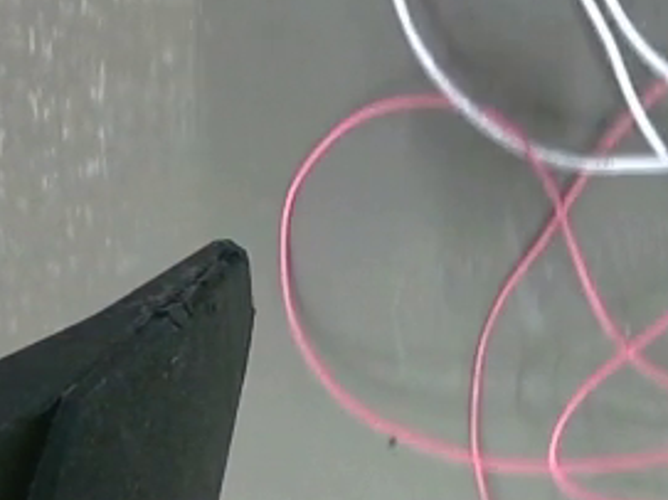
Pixel (647, 13) or pixel (284, 437): which one is farther away from the camera?
Pixel (284, 437) is further away.
Pixel (326, 70) or pixel (405, 491): which one is farther away from the camera?
Pixel (405, 491) is further away.
Estimate the camera's range to pixel (573, 149). I need it in centimeters.
Pixel (573, 149) sits about 19.2 cm away.
What's the spatial distance between pixel (284, 437) and pixel (405, 491)? I need it in centimeters.
The distance is about 3.1 cm.
Report the depth value at pixel (284, 181). I need it in centimeters.
Its depth is about 20.5 cm.
Work out how far pixel (578, 267) is from the camera's viewpoint. I need it in centimeters.
20.2 cm from the camera.
